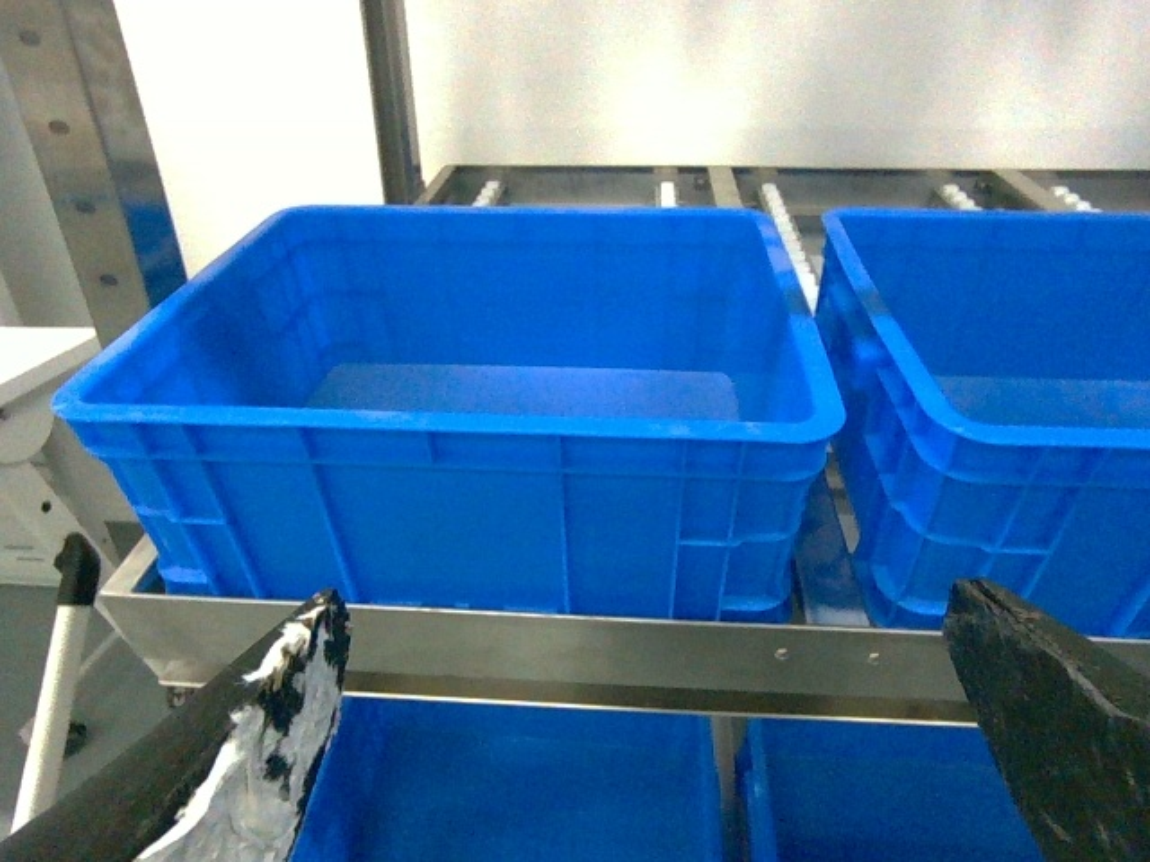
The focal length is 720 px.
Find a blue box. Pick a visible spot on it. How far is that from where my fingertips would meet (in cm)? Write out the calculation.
Where the fingertips would meet: pixel (651, 613), depth ≈ 10.0 cm
Blue box: pixel (293, 449), depth ≈ 38.8 cm
Ahead = object depth - fingertip depth = 38.8 - 10.0 = 28.8 cm
Right of the fingertips ≈ -16.8 cm
Down from the fingertips ≈ -2.3 cm
Straight-line distance = √(ahead² + right² + down²) = √(28.8² + (-16.8)² + (-2.3)²) = 33.4 cm
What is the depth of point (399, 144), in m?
1.030
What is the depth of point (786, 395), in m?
0.459
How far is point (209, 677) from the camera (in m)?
0.524
